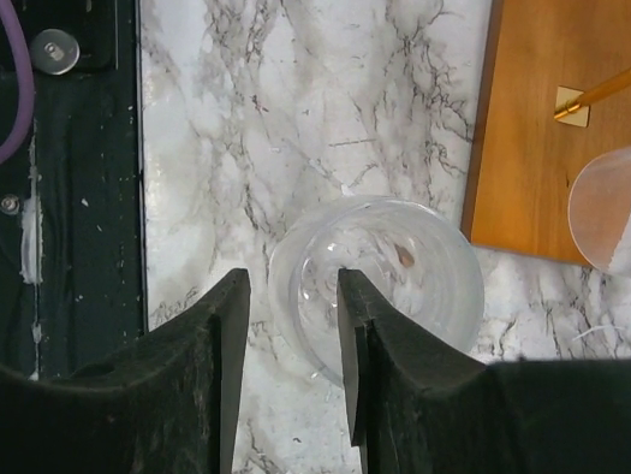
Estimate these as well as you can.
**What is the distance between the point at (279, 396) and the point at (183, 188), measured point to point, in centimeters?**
14.8 centimeters.

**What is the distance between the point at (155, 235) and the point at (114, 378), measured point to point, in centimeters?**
24.7 centimeters.

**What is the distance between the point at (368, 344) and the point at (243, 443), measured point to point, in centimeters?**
24.3 centimeters.

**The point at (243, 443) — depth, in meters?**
0.304 meters.

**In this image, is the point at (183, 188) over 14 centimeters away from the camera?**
Yes.

